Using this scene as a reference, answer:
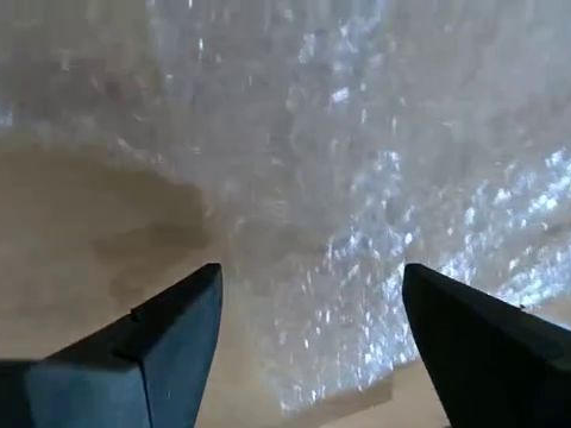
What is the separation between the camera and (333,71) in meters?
0.100

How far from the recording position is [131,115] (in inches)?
3.52

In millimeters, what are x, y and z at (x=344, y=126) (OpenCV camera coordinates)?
(17, -25, 109)

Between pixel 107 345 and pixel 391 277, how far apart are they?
11.0 centimetres

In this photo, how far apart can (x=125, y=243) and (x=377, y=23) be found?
0.288 feet

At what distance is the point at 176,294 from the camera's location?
83mm

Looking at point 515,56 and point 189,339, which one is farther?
point 515,56

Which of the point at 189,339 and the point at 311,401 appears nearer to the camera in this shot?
the point at 189,339

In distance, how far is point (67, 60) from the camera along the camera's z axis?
0.080 meters

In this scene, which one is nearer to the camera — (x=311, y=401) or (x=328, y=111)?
(x=328, y=111)

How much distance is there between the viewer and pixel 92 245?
10.2 cm

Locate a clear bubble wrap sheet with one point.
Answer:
(374, 178)

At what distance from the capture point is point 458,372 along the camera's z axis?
79 mm

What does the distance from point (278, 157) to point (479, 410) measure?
74 mm

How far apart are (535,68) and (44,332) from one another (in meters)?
0.169

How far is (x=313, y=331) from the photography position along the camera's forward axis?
0.487ft

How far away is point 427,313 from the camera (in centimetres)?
9.1

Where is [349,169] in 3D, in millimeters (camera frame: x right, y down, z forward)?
(19, -13, 116)
